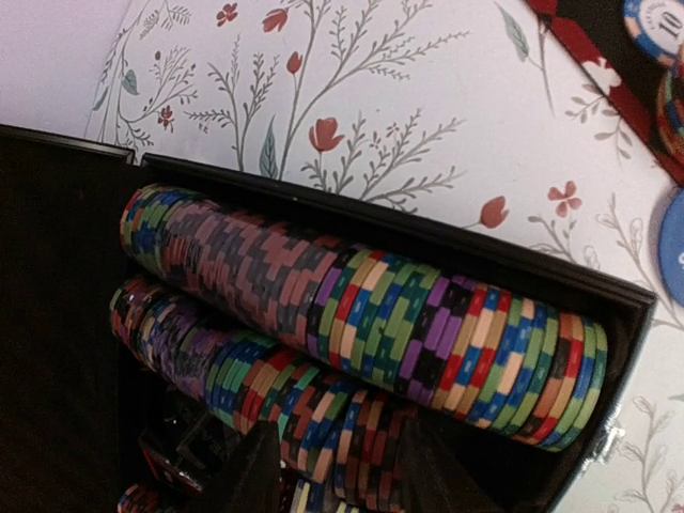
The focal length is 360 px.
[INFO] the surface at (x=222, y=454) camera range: 16 cm
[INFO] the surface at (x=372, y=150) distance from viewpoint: 14 cm
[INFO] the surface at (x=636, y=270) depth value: 10 cm
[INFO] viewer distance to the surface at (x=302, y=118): 15 cm
